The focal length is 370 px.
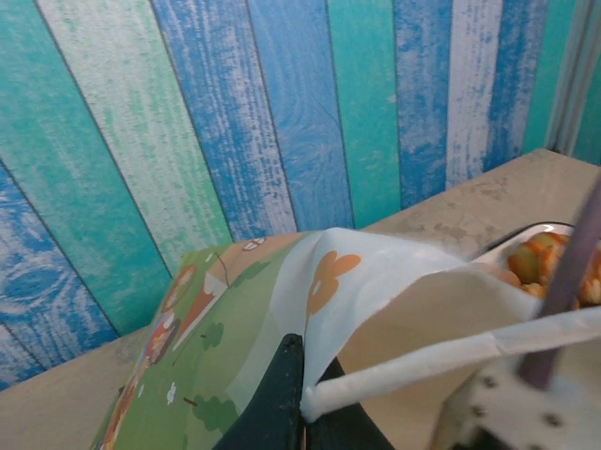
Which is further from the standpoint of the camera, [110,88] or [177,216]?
[177,216]

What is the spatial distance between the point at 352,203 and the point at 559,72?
45.0cm

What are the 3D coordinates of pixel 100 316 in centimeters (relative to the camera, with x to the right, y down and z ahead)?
(-26.4, 11.9, 47.5)

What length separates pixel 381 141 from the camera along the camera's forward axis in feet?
1.790

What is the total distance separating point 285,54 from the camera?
43.2 centimetres

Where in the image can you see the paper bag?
(376,272)

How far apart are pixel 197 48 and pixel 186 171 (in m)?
0.138

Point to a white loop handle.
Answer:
[441, 354]

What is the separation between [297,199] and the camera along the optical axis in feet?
1.733

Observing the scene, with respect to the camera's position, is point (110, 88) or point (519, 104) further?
point (519, 104)

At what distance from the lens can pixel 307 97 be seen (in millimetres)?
467

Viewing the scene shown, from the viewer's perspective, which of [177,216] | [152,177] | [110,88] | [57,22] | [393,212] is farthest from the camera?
[393,212]

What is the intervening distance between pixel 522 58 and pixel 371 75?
11.57 inches

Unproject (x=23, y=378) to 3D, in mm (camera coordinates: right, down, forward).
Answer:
(-357, 196, 465)

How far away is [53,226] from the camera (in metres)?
0.405

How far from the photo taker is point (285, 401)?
0.061 m

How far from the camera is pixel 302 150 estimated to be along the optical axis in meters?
0.498

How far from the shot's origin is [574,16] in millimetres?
595

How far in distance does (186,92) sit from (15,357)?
0.388 meters

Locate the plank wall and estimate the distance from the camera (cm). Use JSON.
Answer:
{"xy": [282, 112], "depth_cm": 46.2}
